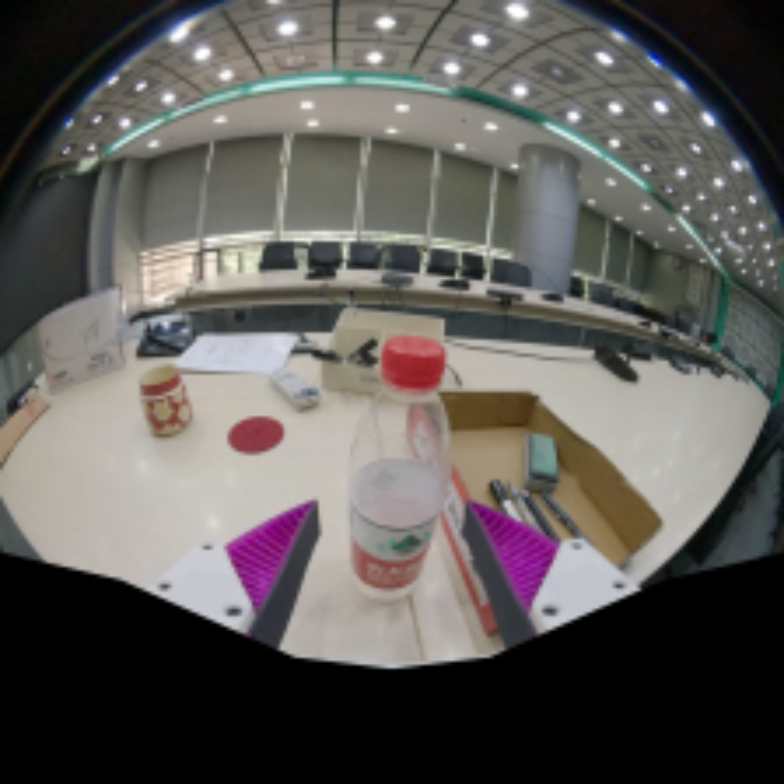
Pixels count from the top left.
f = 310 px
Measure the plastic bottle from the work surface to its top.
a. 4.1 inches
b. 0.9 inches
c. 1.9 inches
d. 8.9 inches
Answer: d
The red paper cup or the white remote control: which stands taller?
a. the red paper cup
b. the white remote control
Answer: a
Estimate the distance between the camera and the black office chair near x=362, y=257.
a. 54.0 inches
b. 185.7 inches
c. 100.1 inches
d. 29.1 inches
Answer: b
